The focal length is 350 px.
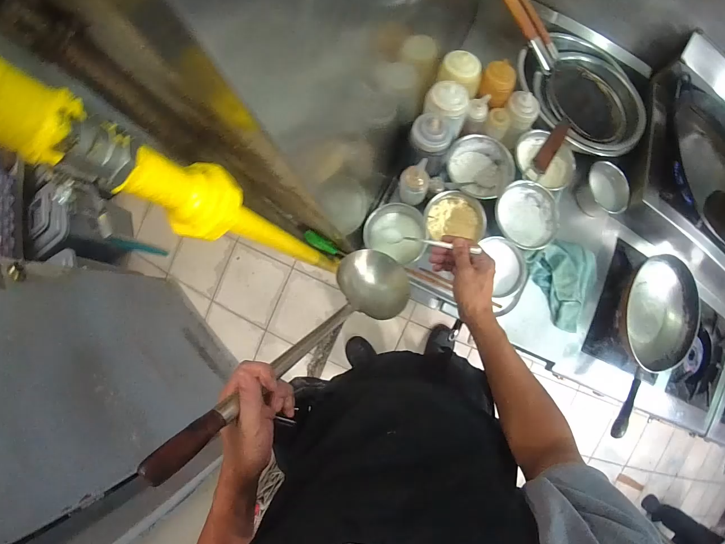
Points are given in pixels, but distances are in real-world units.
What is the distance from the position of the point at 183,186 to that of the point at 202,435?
0.712 feet

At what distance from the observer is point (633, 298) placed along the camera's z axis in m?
0.68

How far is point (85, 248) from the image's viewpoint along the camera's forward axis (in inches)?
49.31

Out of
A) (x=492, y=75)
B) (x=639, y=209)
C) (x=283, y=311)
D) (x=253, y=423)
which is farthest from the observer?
(x=283, y=311)

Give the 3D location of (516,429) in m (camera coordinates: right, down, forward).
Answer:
(0.202, 0.210, 0.394)

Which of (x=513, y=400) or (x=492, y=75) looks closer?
(x=513, y=400)

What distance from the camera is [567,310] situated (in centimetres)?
66.5

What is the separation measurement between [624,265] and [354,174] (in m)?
0.69

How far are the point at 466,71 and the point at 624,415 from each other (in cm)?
75.0

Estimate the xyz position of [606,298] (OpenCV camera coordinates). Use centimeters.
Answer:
(58.6, 6.5, 68.5)

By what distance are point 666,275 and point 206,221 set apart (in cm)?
98.0

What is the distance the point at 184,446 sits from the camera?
250mm

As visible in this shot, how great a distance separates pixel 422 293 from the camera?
2.441 ft

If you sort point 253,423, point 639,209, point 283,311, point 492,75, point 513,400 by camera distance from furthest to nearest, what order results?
point 283,311
point 639,209
point 492,75
point 513,400
point 253,423

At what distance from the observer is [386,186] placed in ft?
2.40

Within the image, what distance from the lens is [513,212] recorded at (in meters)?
0.69

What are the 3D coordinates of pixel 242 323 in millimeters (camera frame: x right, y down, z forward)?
(-550, 236, 1512)

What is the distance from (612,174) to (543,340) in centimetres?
41.4

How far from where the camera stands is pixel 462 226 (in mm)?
679

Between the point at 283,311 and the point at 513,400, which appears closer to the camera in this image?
the point at 513,400

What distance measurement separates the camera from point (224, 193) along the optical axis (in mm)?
229

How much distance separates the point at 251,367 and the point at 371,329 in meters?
1.14

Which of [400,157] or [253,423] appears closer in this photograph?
[253,423]
